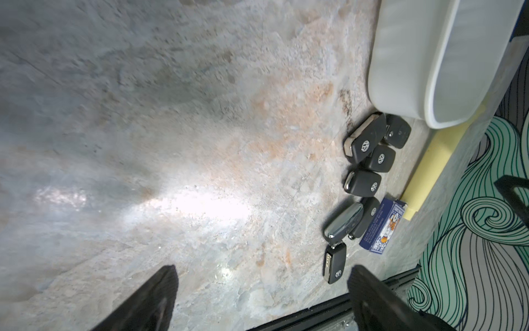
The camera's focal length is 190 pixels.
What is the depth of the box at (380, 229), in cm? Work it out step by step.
Real size ≈ 9.0 cm
Opposite edges: (369, 250), (396, 200)
Size in the image = √((396 - 369)² + (250 - 200)²) = 57 px
Distance from the camera = focal length · real size / size in the image = 190 · 9.0 / 57 = 30.0 cm
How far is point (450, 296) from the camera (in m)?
0.597
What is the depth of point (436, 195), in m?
0.485
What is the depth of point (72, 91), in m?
0.092
